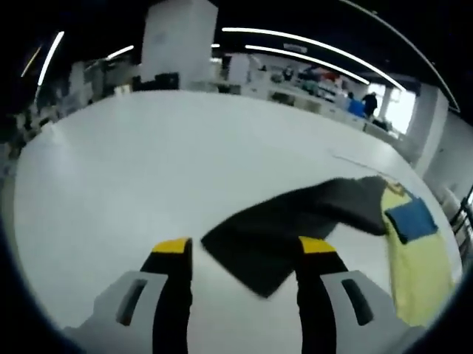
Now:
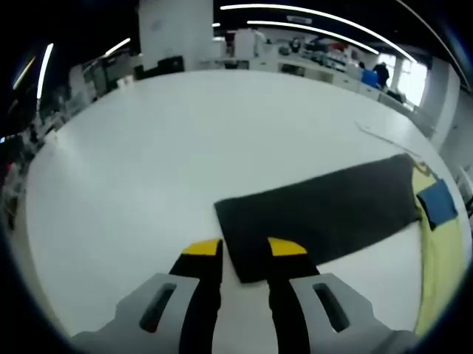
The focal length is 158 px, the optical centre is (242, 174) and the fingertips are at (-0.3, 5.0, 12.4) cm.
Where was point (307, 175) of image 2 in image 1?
[277, 192]
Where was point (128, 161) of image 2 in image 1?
[118, 165]
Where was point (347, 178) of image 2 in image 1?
[311, 195]
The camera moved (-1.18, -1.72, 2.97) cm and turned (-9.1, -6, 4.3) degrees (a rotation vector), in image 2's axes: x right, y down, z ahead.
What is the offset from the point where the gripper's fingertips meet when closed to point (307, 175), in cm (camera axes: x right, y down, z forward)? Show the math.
Match in image 1: (277, 192)
Lens distortion: too large to triangulate
Estimated depth ≈ 19.3 cm
Right of the camera ≈ 8.4 cm
Down from the camera ≈ 0.1 cm
From the fingertips = (right, down, depth) − fingertips = (8.4, 0.1, 19.3) − (-0.3, 5.0, 12.4) = (8.7, -4.9, 6.9) cm
Between the fingers? no
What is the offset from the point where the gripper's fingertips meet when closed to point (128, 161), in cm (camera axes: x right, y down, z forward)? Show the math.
Match in image 1: (118, 165)
Lens distortion: too large to triangulate
Estimated depth ≈ 21.3 cm
Right of the camera ≈ -18.9 cm
Down from the camera ≈ -2.3 cm
From the fingertips = (right, down, depth) − fingertips = (-18.9, -2.3, 21.3) − (-0.3, 5.0, 12.4) = (-18.6, -7.3, 8.9) cm
Between the fingers? no
